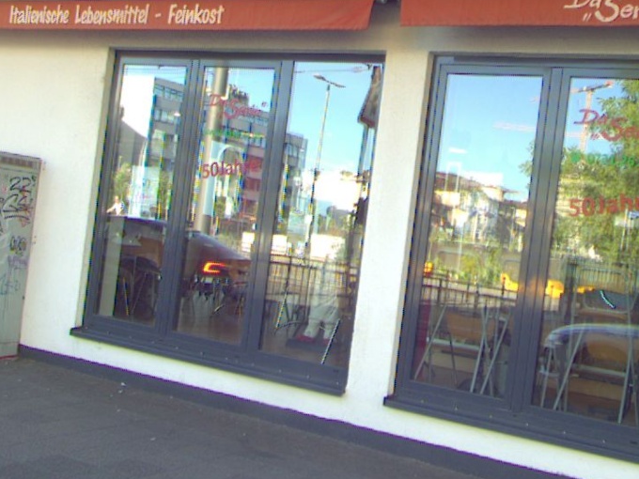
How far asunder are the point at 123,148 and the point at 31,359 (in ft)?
6.41

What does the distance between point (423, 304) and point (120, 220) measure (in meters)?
3.12

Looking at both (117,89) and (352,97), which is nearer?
(117,89)

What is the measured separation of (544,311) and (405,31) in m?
2.11

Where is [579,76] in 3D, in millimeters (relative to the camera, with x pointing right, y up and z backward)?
(1669, 1007, -5920)

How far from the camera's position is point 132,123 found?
27.1ft

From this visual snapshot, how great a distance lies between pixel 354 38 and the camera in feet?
22.0

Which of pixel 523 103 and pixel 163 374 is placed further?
pixel 523 103

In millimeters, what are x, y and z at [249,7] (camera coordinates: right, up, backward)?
(-508, 1626, -6756)

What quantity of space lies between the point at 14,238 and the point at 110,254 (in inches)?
32.4

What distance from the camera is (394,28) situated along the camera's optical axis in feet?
21.6

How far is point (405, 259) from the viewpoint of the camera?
6432 millimetres

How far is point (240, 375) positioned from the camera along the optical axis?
23.0 ft

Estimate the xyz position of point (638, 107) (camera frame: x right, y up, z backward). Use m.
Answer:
(4.54, 1.80, -13.07)

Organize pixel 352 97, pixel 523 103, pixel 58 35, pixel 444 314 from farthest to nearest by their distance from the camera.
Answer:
1. pixel 352 97
2. pixel 523 103
3. pixel 58 35
4. pixel 444 314

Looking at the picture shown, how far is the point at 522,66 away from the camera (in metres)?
6.15

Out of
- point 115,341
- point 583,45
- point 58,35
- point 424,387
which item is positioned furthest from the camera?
point 58,35

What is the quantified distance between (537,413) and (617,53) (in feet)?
7.40

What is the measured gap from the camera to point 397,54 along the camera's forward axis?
6529 millimetres

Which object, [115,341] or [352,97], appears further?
[352,97]

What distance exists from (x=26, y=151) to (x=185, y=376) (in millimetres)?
2626

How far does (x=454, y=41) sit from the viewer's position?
6343 millimetres

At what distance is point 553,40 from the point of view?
5.96 meters
